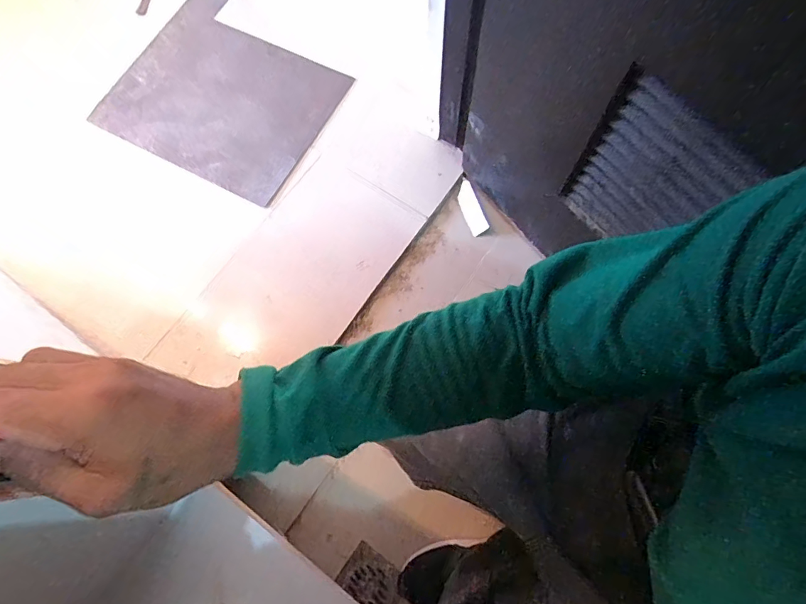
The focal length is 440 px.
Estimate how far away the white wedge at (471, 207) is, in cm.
87.4
